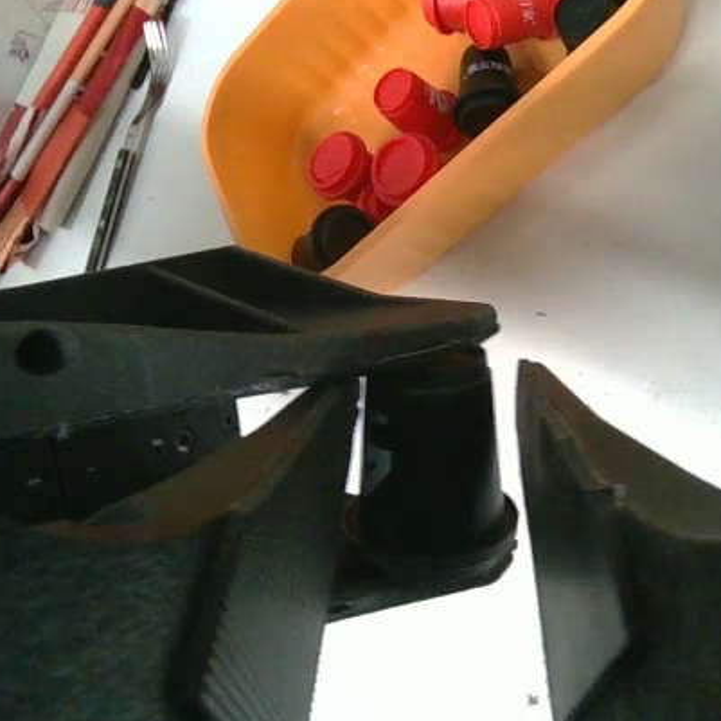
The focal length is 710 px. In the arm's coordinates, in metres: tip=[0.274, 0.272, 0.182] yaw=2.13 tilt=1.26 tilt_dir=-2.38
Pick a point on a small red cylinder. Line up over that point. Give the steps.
Small red cylinder: pixel (513, 11)
Where the gripper would land: (409, 384)
Offset right in the image ≈ -0.030 m (measured in the arm's xy plane; from this camera angle, the point appears right of the landing spot)
Offset up in the image ≈ 0.198 m
Image right, in the arm's axes = (cos(yaw), sin(yaw)) = (cos(2.13), sin(2.13)) = (-0.531, 0.848)
Image up, in the arm's axes = (-sin(yaw), cos(yaw)) = (-0.848, -0.531)
Move = offset right * image right + offset up * image up = -0.030 * (-0.531, 0.848) + 0.198 * (-0.848, -0.531) = (-0.152, -0.131) m
Target = tip + move = (0.274, 0.272) + (-0.152, -0.131) = (0.122, 0.141) m
Length of the move = sqrt((-0.152)^2 + (-0.131)^2) = 0.201 m
Lined up already (within 0.02 m)? 0.201 >= 0.02, so no
